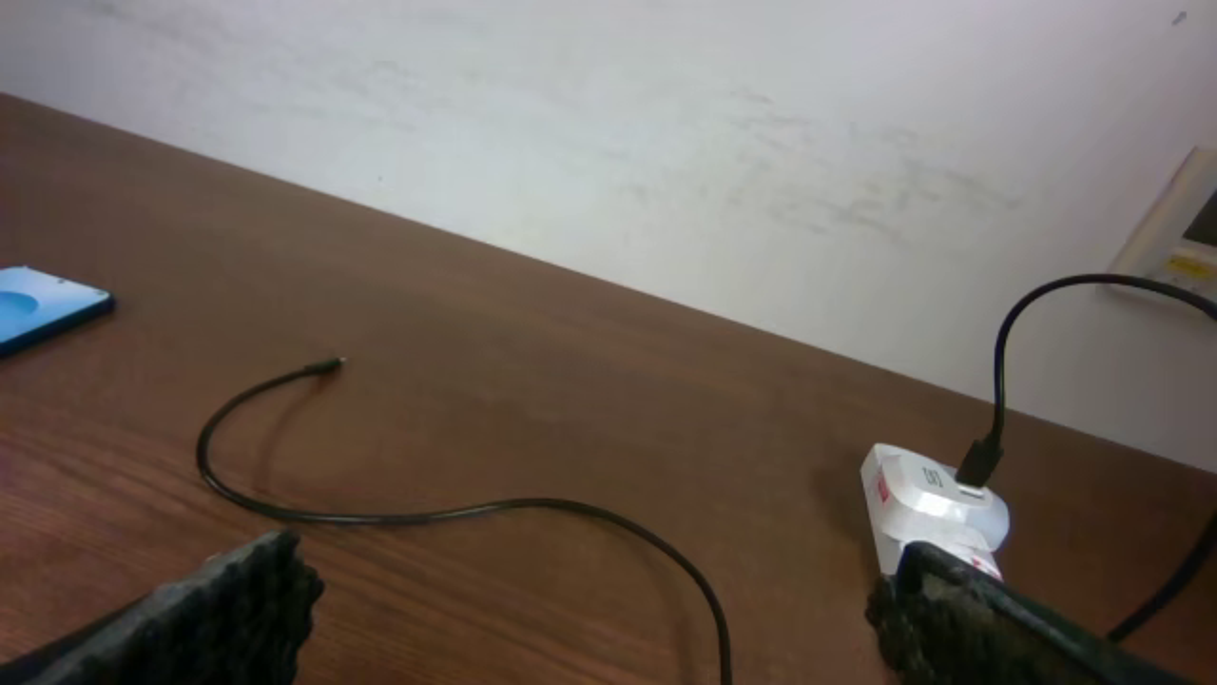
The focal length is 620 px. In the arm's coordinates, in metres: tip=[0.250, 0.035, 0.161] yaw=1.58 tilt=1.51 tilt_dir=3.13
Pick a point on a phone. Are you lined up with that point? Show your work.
Phone: pixel (48, 303)
Spot straight below the gripper: below the picture
Gap right in the picture ≈ -0.316 m
Gap up in the picture ≈ 0.275 m
Picture right, in the arm's axes = (cos(yaw), sin(yaw)) = (cos(1.58), sin(1.58)) = (-0.009, 1.000)
Picture up, in the arm's axes = (-sin(yaw), cos(yaw)) = (-1.000, -0.009)
Move = gap right × picture right + gap up × picture up = -0.316 × (-0.009, 1.000) + 0.275 × (-1.000, -0.009) = (-0.272, -0.318) m
New position = tip + move = (0.250, 0.035) + (-0.272, -0.318) = (-0.022, -0.283) m
Length of the move = √((-0.272)² + (-0.318)²) = 0.418 m
Lined up (within 0.02 m)? 0.418 ≥ 0.02, so no
